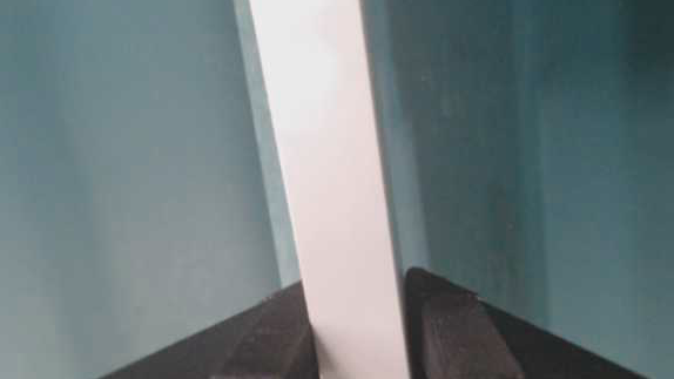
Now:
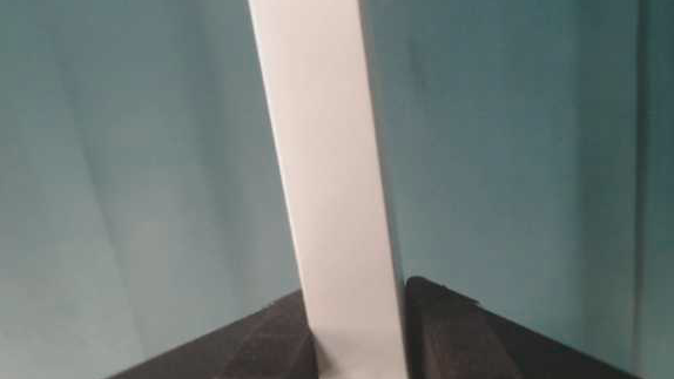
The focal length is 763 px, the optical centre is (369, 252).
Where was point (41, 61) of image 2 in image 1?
out of view
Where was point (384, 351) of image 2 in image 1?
moved
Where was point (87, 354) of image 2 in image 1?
out of view
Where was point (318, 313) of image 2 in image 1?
moved
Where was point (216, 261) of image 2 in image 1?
out of view
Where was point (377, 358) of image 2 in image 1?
moved
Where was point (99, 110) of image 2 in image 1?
out of view
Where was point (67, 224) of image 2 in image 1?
out of view
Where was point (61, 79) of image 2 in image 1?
out of view
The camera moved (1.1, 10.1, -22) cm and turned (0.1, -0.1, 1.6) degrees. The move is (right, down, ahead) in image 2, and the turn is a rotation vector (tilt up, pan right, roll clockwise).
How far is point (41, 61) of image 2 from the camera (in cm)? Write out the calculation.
Match in image 1: out of view, so can't triangulate
Depth: about 44.2 cm
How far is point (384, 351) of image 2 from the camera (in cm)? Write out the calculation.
Match in image 1: it moved, so can't triangulate
Depth: about 11.9 cm
